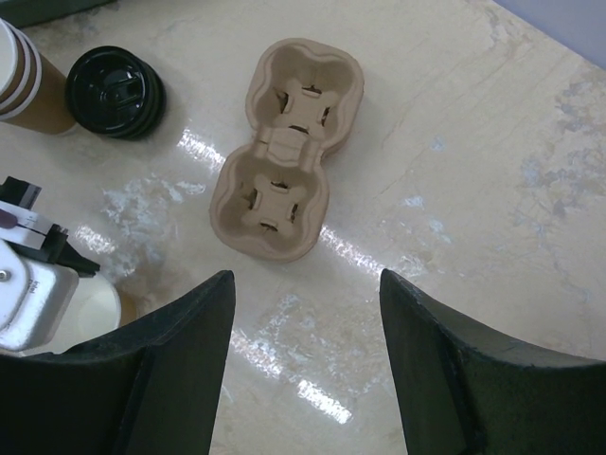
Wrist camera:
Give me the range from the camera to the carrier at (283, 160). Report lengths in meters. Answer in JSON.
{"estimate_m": 0.35}
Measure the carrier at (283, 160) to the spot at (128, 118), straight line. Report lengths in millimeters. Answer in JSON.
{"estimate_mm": 175}
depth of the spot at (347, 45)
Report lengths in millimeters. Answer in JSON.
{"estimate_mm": 427}
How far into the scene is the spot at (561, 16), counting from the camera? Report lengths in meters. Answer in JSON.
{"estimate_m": 0.42}
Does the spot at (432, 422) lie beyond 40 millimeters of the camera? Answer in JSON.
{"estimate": true}
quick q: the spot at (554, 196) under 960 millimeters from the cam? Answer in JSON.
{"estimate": true}
